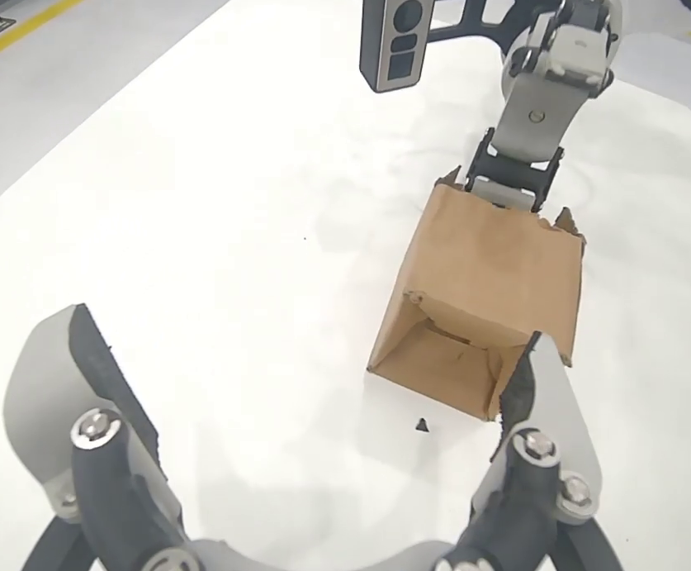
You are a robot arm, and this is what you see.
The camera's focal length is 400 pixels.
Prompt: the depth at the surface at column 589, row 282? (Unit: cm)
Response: 31.0

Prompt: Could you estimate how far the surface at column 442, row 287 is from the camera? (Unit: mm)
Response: 197

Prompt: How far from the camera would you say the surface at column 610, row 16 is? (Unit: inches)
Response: 10.0

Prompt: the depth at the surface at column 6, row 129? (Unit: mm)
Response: 1204

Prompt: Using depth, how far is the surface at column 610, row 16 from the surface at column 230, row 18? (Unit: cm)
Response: 39.2

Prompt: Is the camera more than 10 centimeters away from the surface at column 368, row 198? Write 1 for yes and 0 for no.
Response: 1

